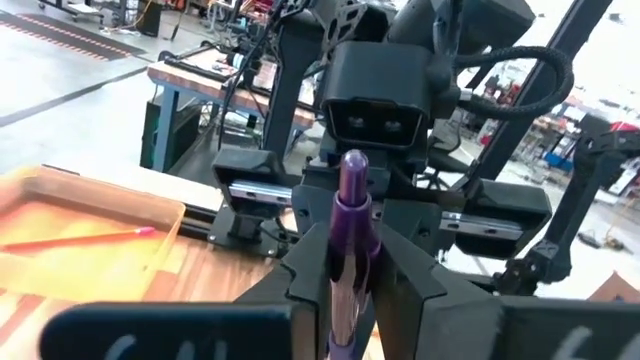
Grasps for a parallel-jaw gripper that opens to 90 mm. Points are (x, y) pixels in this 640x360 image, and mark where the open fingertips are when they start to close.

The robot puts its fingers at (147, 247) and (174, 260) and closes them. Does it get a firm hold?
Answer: Yes

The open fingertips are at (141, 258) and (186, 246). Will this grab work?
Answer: No

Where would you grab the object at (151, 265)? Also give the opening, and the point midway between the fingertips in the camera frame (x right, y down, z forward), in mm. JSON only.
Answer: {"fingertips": [[150, 247], [172, 259]], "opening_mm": 42, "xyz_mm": [-252, 110, 506]}

